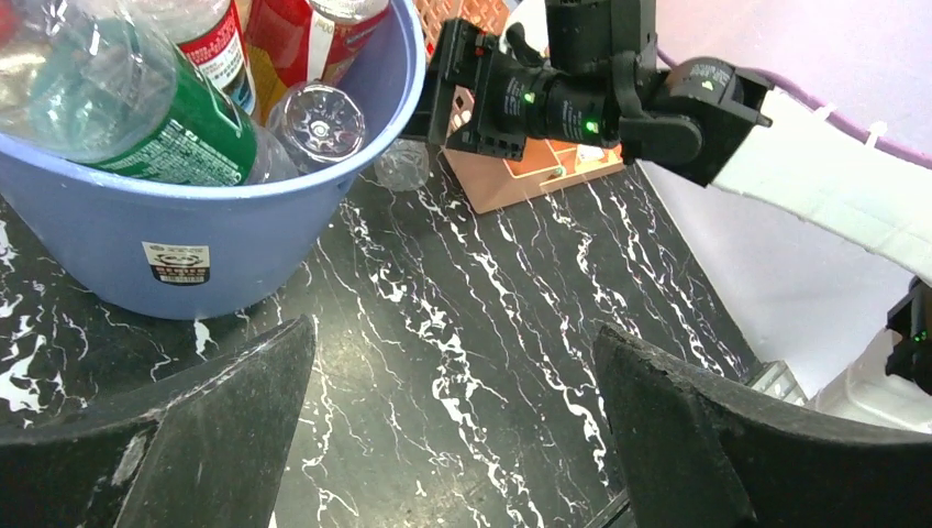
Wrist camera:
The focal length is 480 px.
Horizontally, the gripper falls on this side of the bottle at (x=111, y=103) in the photo: right
Given the location of the blue bin at (x=95, y=213), the move that brings the bottle at (x=111, y=103) there in camera terms is 41 mm to the left, 33 mm down and 45 mm forward.
